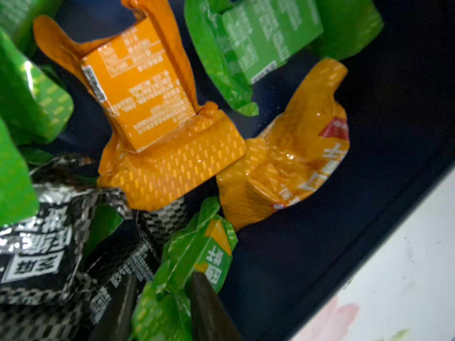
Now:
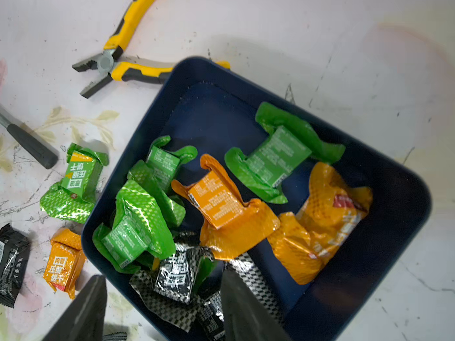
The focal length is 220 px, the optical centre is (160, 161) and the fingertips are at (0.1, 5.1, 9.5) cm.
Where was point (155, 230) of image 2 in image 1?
out of view
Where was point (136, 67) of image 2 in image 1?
out of view
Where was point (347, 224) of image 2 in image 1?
[332, 163]
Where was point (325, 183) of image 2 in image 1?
[326, 96]
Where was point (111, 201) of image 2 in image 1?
out of view
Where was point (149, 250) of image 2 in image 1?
out of view
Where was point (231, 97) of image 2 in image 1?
out of view
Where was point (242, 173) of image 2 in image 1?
[202, 45]
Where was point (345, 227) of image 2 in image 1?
[329, 167]
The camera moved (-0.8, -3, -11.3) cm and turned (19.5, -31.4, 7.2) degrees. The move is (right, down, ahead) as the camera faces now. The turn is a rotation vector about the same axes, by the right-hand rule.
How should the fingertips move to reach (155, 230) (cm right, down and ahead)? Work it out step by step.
Match in image 1: out of view, so can't triangulate
Estimated depth ~ 18.4 cm
Right of the camera ~ -0.4 cm
Down from the camera ~ 5.4 cm
From the fingertips = (right, down, depth) - fingertips = (-0.4, 5.4, 18.4) - (0.1, 5.1, 9.5) = (-0.5, 0.3, 8.9) cm
Between the fingers? no
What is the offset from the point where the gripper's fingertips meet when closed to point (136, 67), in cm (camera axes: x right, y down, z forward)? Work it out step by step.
Match in image 1: out of view, so can't triangulate
Estimated depth ~ 22.9 cm
Right of the camera ~ -2.5 cm
Down from the camera ~ -9.1 cm
From the fingertips = (right, down, depth) - fingertips = (-2.5, -9.1, 22.9) - (0.1, 5.1, 9.5) = (-2.6, -14.2, 13.4) cm
Between the fingers? no
